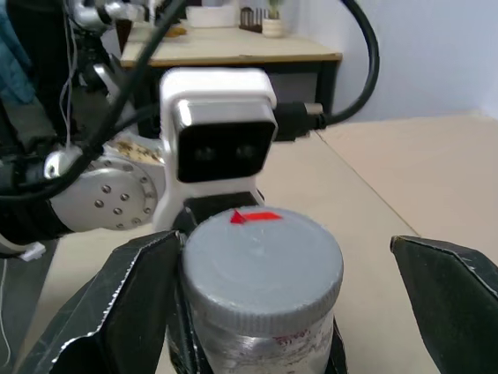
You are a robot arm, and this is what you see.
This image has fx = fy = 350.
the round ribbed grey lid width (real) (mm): 42
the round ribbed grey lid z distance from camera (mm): 91
